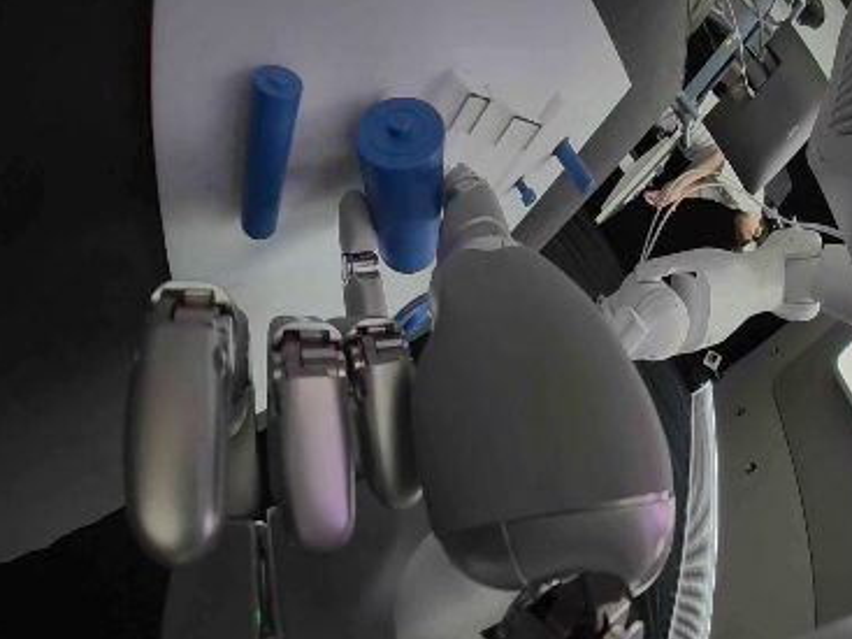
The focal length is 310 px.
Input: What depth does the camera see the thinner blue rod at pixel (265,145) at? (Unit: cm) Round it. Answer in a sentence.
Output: The estimated depth of the thinner blue rod at pixel (265,145) from the camera is 8 cm.
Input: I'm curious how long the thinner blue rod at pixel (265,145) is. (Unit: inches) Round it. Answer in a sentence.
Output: At full length, the thinner blue rod at pixel (265,145) measures close to 2 in.
